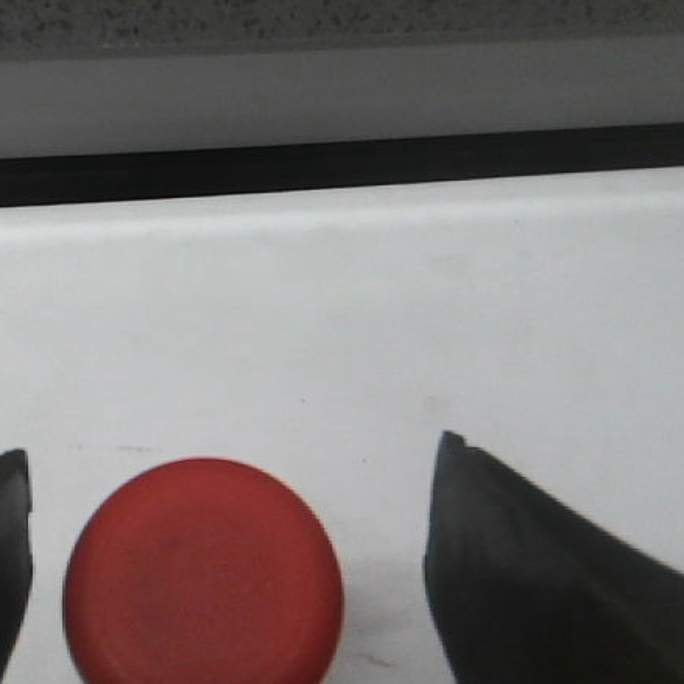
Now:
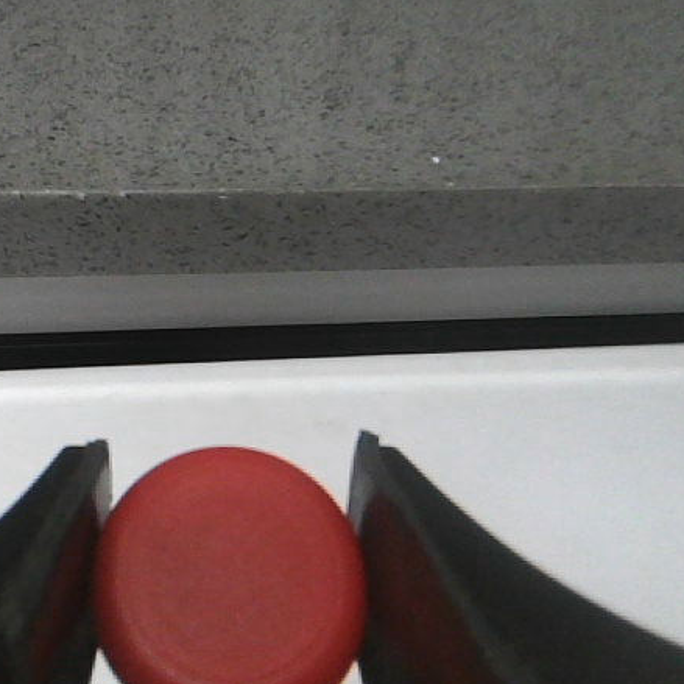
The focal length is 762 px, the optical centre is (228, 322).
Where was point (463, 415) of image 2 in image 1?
[628, 244]
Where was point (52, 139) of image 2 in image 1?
out of view
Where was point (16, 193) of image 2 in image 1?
out of view
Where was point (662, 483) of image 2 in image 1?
out of view
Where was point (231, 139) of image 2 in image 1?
out of view
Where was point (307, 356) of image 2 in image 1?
[407, 181]
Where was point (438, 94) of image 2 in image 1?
out of view
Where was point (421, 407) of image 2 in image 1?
[569, 236]
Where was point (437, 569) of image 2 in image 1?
on the gripper
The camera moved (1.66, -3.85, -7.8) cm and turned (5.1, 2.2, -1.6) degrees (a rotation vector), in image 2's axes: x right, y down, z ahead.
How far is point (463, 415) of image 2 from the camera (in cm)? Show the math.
Same point in image 1: (628, 244)
Lens distortion: small
Corrected for the turn = (628, 244) rotated by (-5.1, -2.2, 1.6) degrees = (591, 323)
Shift in x = 591 − 463 = 128 px
Pixels from centre = 591 − 228 = 363 px
Depth = (focal length × move right − pixels from centre × move ahead) ÷ shift = (762 × 1.66 − 363 × (-7.8)) ÷ 128 = (1264.92 − (-2831.4)) ÷ 128 = 4096.32 ÷ 128 = 32.0 cm
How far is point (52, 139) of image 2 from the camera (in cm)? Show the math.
Same point in image 1: out of view, so can't triangulate
Depth ≈ 27.7 cm
